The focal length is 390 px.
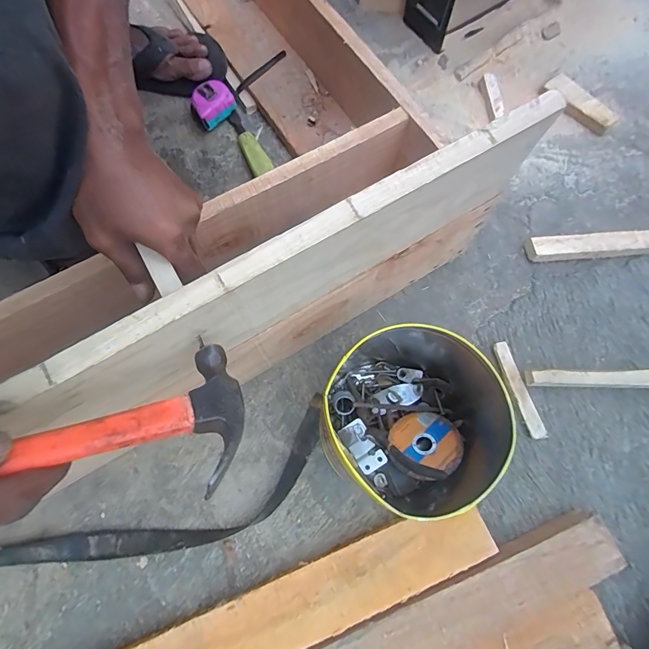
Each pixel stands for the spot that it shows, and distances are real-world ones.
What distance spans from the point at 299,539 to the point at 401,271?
309mm

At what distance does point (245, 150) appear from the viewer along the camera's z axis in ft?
1.785

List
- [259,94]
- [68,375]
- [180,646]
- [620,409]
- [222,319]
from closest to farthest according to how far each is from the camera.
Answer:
1. [68,375]
2. [222,319]
3. [180,646]
4. [620,409]
5. [259,94]

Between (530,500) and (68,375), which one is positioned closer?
(68,375)

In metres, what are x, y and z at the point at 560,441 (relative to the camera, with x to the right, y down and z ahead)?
(0.272, 0.135, 0.446)

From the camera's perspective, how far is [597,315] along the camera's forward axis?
50.2 cm

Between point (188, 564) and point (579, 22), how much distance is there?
0.952 m

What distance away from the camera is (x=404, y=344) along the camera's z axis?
17.99 inches

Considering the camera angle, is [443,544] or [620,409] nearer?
[443,544]

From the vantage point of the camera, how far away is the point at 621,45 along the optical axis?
0.641 meters

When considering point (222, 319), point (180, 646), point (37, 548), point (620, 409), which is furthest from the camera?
point (620, 409)

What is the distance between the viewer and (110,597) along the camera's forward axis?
0.393m

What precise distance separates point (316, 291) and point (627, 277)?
45.5cm

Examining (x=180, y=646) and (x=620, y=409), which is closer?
(x=180, y=646)

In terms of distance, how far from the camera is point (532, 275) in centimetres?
51.9

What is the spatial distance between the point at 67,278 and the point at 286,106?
385 millimetres

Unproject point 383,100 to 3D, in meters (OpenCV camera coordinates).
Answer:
(0.071, -0.270, 0.465)

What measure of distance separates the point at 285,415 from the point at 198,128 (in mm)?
442

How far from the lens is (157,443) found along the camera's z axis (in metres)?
0.443

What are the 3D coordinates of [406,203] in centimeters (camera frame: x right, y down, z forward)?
(6.2, -9.1, 29.0)

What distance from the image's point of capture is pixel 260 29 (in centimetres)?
60.5

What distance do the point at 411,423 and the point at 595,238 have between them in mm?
365

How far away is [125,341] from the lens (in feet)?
0.787
